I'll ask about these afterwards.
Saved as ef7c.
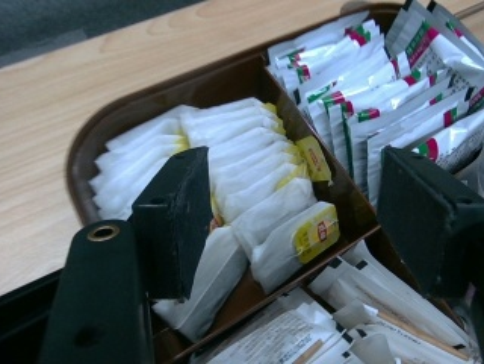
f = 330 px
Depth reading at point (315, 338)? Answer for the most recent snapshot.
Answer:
146 mm
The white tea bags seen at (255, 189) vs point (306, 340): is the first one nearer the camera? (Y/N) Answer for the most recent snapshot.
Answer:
N
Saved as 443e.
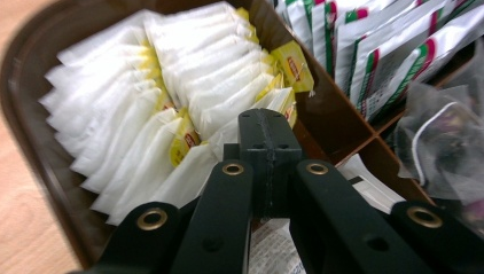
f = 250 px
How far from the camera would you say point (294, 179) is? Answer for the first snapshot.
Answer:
194 mm
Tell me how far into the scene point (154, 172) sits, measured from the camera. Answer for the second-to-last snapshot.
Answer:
188 mm
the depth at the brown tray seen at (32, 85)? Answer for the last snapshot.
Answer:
107 mm
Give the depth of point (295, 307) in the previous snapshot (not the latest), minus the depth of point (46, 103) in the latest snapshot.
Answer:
54 mm
